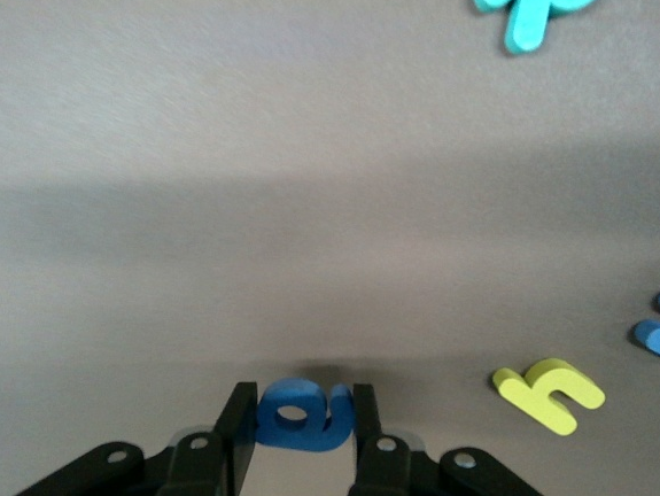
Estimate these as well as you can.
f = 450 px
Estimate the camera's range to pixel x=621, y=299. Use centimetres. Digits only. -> 15.6
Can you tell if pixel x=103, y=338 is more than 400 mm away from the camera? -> no
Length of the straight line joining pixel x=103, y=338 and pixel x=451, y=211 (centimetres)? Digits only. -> 14.7
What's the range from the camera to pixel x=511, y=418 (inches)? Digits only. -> 6.8
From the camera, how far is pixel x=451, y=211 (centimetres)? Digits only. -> 15.5
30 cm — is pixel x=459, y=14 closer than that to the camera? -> yes
